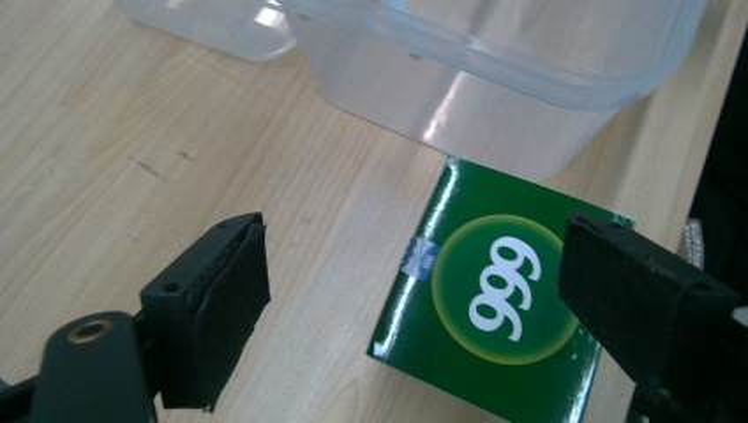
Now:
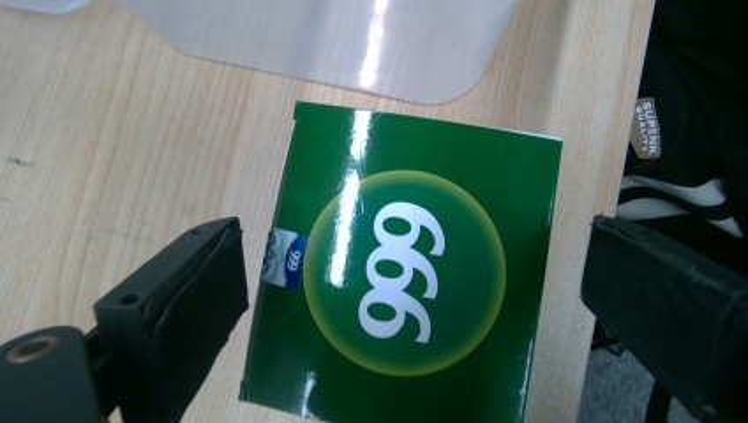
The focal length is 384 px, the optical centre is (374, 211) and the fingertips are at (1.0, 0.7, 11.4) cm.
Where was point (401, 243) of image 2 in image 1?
[509, 265]
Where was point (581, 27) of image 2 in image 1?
[647, 149]
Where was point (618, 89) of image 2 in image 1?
[673, 202]
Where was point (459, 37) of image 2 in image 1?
[547, 138]
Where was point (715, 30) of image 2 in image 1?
out of view
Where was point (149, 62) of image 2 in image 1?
[302, 105]
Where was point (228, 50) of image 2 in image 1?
[365, 109]
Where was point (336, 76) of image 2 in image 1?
[445, 146]
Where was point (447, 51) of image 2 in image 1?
[536, 146]
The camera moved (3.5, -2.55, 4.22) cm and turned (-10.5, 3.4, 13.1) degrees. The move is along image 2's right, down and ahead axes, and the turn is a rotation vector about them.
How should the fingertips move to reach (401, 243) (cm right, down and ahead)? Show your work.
Match in image 1: (509, 265)
Lens distortion: small
With the camera's turn undone = (509, 265) rotated by (10.5, -3.4, -13.1) degrees = (484, 166)
Disparity in x = 484 − 401 = 83 px
Pixels from centre = 484 − 374 = 110 px
Depth = (focal length × move right − pixels from centre × move ahead) / disparity = (384 × 3.5 − 110 × 4.22) / 83 = (1344 − 464.2) / 83 = 879.8 / 83 = 10.6 cm
Right of the camera = (x − centre x) × depth / focal length = (401 − 374) × 10.6 / 384 = 0.7 cm
Down from the camera = (y − centre y) × depth / focal length = (243 − 211) × 10.6 / 384 = 0.9 cm
From the fingertips = (right, down, depth) − fingertips = (0.7, 0.9, 10.6) − (1.0, 0.7, 11.4) = (-0.3, 0.2, -0.8) cm
Between the fingers? yes
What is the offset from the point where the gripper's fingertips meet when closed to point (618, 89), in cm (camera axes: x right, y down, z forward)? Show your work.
Match in image 1: (673, 202)
Lens distortion: small
With the camera's turn undone = (673, 202) rotated by (10.5, -3.4, -13.1) degrees = (631, 68)
Disparity in y = 68 − 89 = -21 px
Pixels from centre = 68 − 211 = -143 px
Depth = (focal length × move down − pixels from centre × move ahead) / disparity = (384 × (-2.55) − (-143) × 4.22) / (-21) = (-979.2 − (-603.46)) / (-21) = -375.74 / (-21) = 17.9 cm
Right of the camera ≈ 11.5 cm
Down from the camera ≈ -5.8 cm
From the fingertips = (right, down, depth) − fingertips = (11.5, -5.8, 17.9) − (1.0, 0.7, 11.4) = (10.5, -6.5, 6.5) cm
Between the fingers? no
